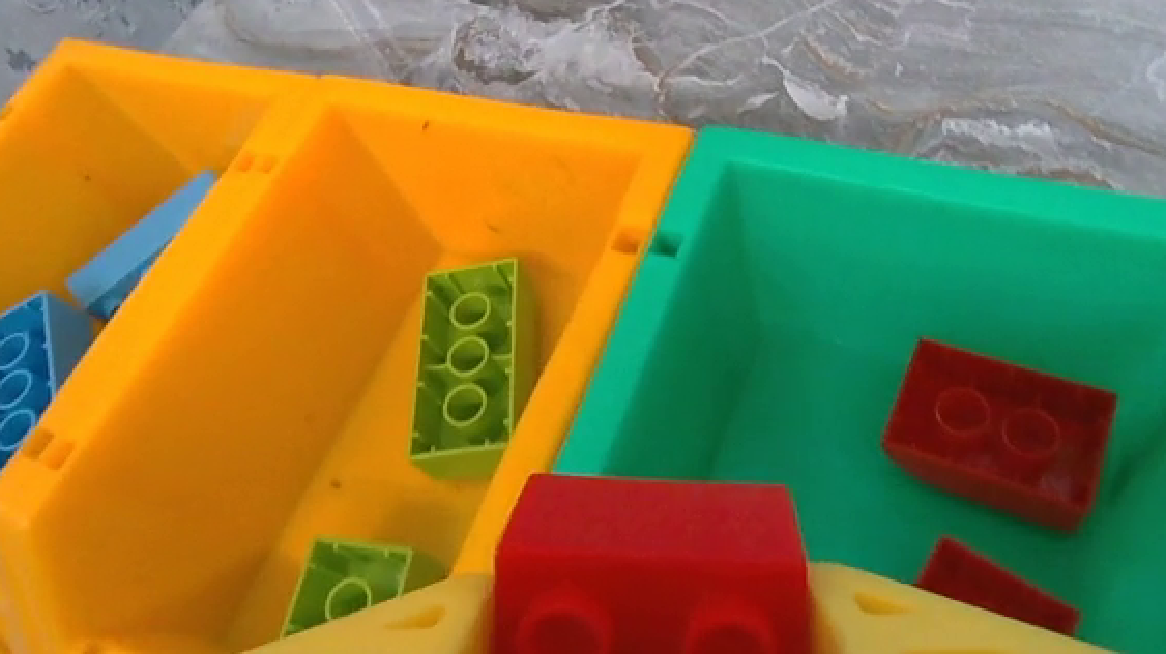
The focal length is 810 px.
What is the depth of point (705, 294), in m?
0.19
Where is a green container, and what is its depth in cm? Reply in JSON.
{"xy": [798, 270], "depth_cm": 21.1}
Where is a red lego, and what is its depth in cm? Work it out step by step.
Location: (651, 601)
Edges: (493, 636), (808, 636)
Apparent size = 808 − 493 = 315 px
True size ≈ 3.2 cm
Depth = focal length × true size ÷ apparent size = 810 × 3.2 ÷ 315 = 8.2 cm
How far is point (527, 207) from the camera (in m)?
0.24
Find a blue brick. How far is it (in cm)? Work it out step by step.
Location: (104, 282)
Edges: (82, 304), (213, 173)
Apparent size = √((213 − 82)² + (304 − 173)²) = 185 px
True size ≈ 6.3 cm
Depth = focal length × true size ÷ apparent size = 810 × 6.3 ÷ 185 = 27.6 cm
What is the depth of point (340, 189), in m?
0.24
